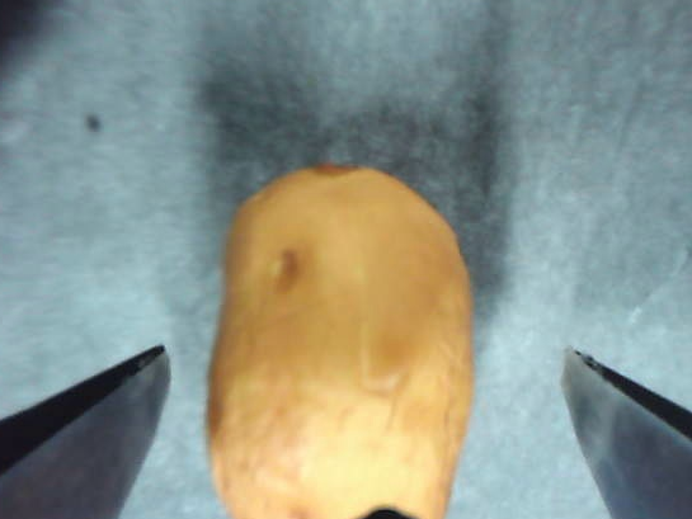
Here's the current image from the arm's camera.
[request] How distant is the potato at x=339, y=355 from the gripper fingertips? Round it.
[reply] About 0.04 metres
